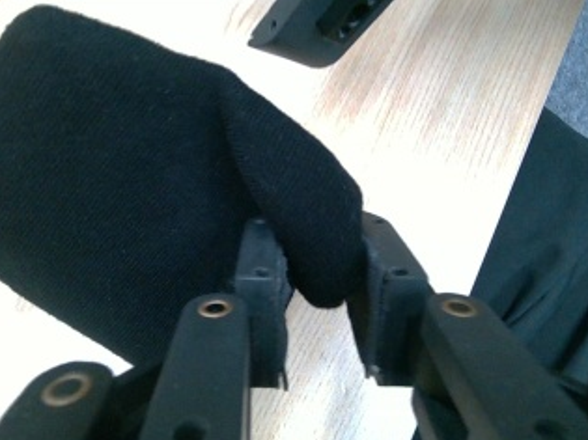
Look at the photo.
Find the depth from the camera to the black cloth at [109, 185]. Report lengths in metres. About 0.086 m
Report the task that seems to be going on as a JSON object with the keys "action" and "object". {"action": "gripping or folding", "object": "black cloth"}
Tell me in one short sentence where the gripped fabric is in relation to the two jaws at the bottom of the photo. The fabric is pinched between the two jaws.
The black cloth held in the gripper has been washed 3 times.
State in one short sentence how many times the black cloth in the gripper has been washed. The black cloth has been washed 3 times.
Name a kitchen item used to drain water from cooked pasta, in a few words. a colander
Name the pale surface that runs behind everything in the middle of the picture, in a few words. a light wood-grain tabletop
